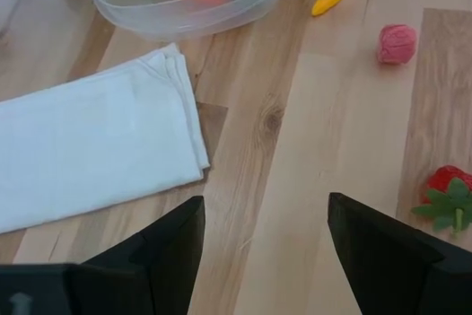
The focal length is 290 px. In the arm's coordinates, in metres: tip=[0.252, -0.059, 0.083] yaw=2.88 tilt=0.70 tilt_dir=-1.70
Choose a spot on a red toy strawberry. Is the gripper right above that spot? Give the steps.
Red toy strawberry: at (459, 202)
Spot straight below the gripper: (268, 232)
Gap right in the image ≈ 0.112 m
Gap up in the image ≈ 0.011 m
Image right, in the arm's axes = (cos(yaw), sin(yaw)) = (cos(2.88), sin(2.88)) = (-0.966, 0.259)
Image up, in the arm's axes = (-sin(yaw), cos(yaw)) = (-0.259, -0.966)
Move = gap right × image right + gap up × image up = 0.112 × (-0.966, 0.259) + 0.011 × (-0.259, -0.966) = (-0.111, 0.018) m
New position = tip + move = (0.252, -0.059) + (-0.111, 0.018) = (0.141, -0.041) m
Distance to move = √((-0.111)² + 0.018²) = 0.112 m
Lined up (within 0.02 m)? 0.112 ≥ 0.02, so no
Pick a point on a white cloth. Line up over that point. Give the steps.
White cloth: at (90, 144)
Spot straight below the gripper: (268, 232)
Gap right in the image ≈ -0.146 m
Gap up in the image ≈ 0.072 m
Image right, in the arm's axes = (cos(yaw), sin(yaw)) = (cos(2.88), sin(2.88)) = (-0.966, 0.259)
Image up, in the arm's axes = (-sin(yaw), cos(yaw)) = (-0.259, -0.966)
Move = gap right × image right + gap up × image up = -0.146 × (-0.966, 0.259) + 0.072 × (-0.259, -0.966) = (0.122, -0.107) m
New position = tip + move = (0.252, -0.059) + (0.122, -0.107) = (0.374, -0.166) m
Distance to move = √(0.122² + (-0.107)²) = 0.162 m
Lined up before the move (within 0.02 m)? 0.162 ≥ 0.02, so no
